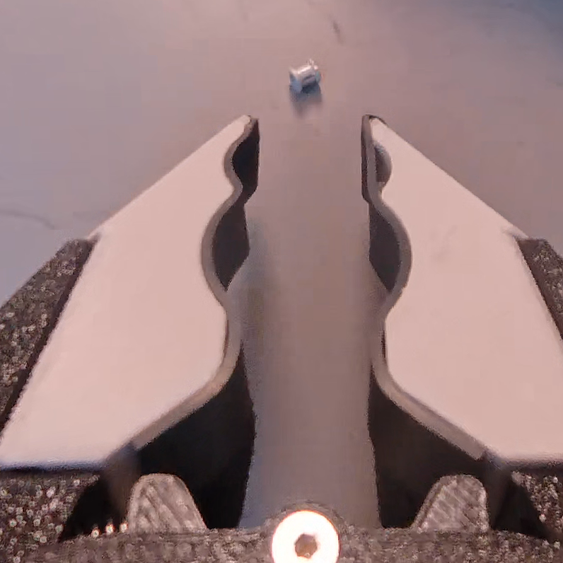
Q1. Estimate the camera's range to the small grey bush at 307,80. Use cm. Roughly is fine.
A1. Depth: 16 centimetres.

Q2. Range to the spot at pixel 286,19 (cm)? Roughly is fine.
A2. Looks like 17 centimetres.

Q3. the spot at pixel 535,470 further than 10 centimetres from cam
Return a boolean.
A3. false

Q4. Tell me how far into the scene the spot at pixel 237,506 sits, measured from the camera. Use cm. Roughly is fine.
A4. Somewhere near 15 centimetres.

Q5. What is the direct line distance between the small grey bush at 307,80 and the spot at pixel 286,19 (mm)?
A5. Straight line: 24 millimetres.

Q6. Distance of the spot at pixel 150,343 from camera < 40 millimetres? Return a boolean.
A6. false

